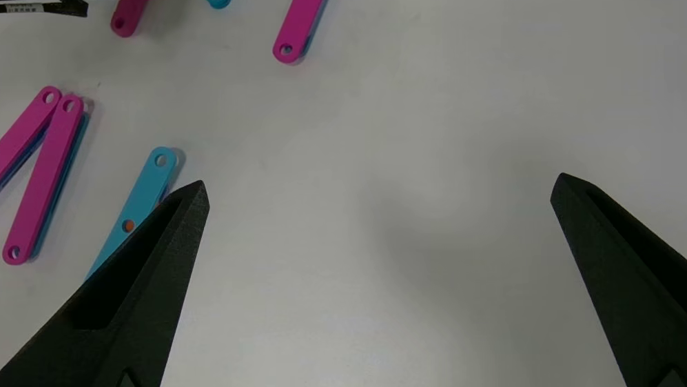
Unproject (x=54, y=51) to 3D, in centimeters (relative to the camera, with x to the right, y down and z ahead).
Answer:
(-23.2, -11.4, 36.3)

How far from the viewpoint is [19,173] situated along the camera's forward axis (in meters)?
0.341

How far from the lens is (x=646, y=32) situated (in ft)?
0.973

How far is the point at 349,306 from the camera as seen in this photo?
0.920ft

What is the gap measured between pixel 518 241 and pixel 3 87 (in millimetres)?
408

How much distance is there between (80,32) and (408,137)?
27.8 cm

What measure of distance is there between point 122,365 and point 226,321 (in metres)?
0.226

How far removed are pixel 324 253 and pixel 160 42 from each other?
0.210 m

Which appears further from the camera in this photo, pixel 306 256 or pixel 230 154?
pixel 230 154

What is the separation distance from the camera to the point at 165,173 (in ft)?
1.014

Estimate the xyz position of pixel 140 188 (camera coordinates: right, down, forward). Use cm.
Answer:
(-14.0, -0.3, 30.9)

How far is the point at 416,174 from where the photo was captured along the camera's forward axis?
29.5 cm

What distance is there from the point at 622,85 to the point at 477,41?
0.318ft

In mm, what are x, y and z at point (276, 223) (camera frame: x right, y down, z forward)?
(-45, 20, 301)

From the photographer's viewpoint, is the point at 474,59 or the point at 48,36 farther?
the point at 48,36

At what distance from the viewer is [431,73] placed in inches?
12.25

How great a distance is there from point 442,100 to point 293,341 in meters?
0.186

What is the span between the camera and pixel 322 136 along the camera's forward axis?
31.1cm

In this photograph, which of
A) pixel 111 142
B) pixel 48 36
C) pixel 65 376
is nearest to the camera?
pixel 65 376

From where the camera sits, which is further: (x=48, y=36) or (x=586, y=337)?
(x=48, y=36)

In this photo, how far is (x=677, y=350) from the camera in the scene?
0.074 meters

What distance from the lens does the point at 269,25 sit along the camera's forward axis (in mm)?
339

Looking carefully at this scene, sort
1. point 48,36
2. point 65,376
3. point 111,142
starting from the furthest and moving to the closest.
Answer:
point 48,36
point 111,142
point 65,376
